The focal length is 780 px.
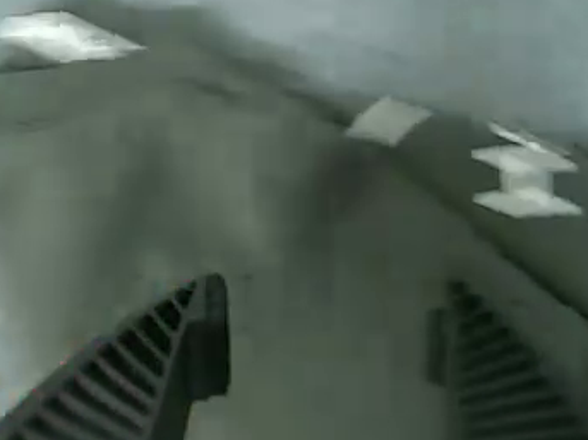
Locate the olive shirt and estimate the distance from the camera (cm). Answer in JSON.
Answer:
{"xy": [314, 204], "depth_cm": 20.3}

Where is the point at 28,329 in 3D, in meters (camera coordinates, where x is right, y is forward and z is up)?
(-0.074, 0.219, -0.031)

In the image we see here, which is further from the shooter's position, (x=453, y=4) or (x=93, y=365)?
(x=453, y=4)

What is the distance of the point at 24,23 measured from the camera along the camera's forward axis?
212mm

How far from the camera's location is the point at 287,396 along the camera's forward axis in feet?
0.661

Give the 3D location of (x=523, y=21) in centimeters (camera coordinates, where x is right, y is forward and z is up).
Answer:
(6.2, 21.0, 5.3)

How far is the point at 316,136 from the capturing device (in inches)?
7.99

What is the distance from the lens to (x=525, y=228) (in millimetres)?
198

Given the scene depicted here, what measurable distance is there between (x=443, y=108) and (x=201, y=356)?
0.117m

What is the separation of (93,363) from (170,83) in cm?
11.6

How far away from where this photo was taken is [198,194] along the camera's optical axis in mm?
206

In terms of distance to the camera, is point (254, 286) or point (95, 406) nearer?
point (95, 406)

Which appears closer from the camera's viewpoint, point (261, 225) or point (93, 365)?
point (93, 365)

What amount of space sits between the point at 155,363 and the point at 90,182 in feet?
0.357

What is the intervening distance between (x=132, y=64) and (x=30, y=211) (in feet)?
0.162

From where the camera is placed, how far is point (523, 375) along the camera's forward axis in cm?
10.6

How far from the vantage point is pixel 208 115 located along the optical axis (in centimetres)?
20.5

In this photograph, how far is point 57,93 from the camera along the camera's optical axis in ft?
0.688
